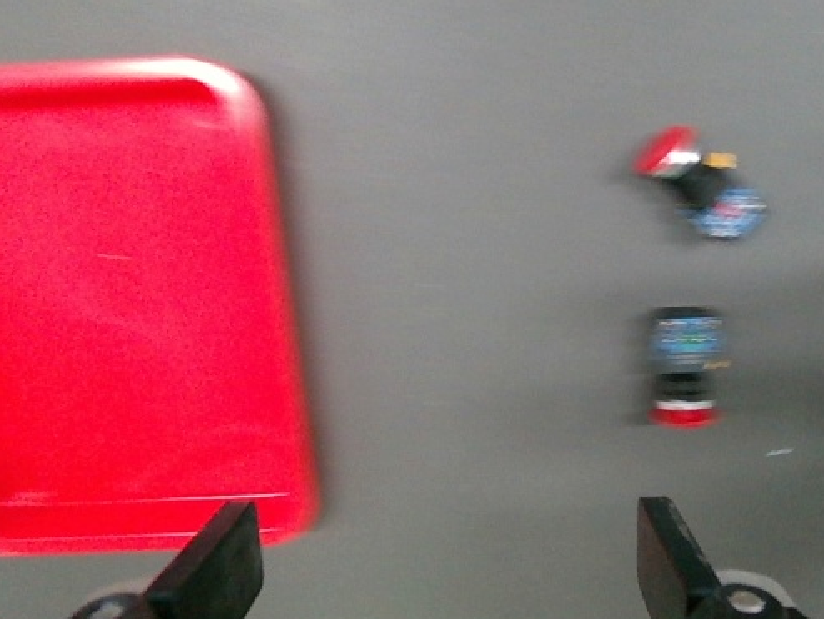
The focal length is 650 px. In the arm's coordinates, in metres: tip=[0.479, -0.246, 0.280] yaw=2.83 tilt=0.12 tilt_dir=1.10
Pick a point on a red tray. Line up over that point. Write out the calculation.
Red tray: at (122, 292)
Where the gripper would land: (485, 300)
Offset right in the image: about -0.249 m
Offset up in the image: about 0.010 m
Image right, in the arm's axes = (cos(yaw), sin(yaw)) = (cos(2.83), sin(2.83)) = (-0.952, 0.307)
Image up, in the arm's axes = (-sin(yaw), cos(yaw)) = (-0.307, -0.952)
Move = offset right * image right + offset up * image up = -0.249 * (-0.952, 0.307) + 0.010 * (-0.307, -0.952) = (0.234, -0.086) m
Target = tip + move = (0.479, -0.246) + (0.234, -0.086) = (0.713, -0.332) m
Distance to move = sqrt(0.234^2 + (-0.086)^2) = 0.249 m
Lined up before the move (within 0.02 m)? 0.249 >= 0.02, so no
